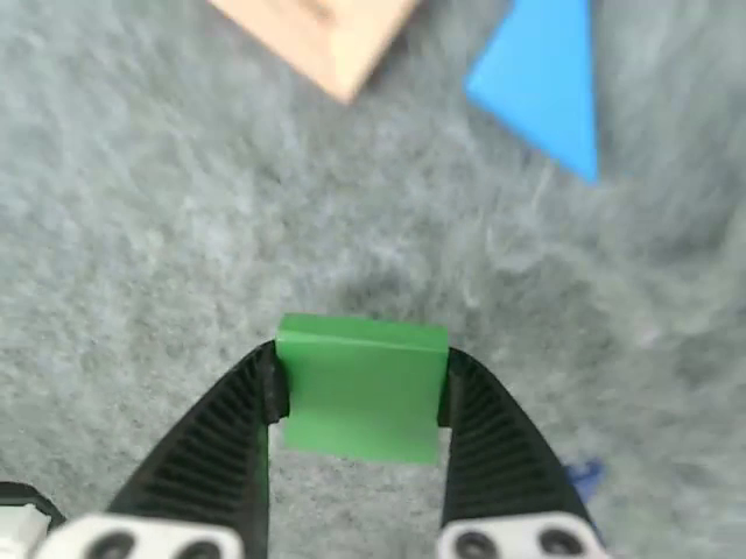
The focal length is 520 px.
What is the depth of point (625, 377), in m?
0.148
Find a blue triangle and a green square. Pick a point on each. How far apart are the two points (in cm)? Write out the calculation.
Blue triangle: at (532, 76), depth ≈ 10.2 cm
Green square: at (364, 377), depth ≈ 12.2 cm
Offset in the image plane ≈ 7.1 cm
Depth offset = 12.2 - 10.2 = 2.0 cm
Total distance = √(offset in the image plane² + depth offset²) = √(7.1² + 2.0²) = 7.4 cm
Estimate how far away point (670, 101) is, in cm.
11.1
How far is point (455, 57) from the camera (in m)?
0.110
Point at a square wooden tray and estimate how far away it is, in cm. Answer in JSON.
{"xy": [332, 41], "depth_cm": 10.2}
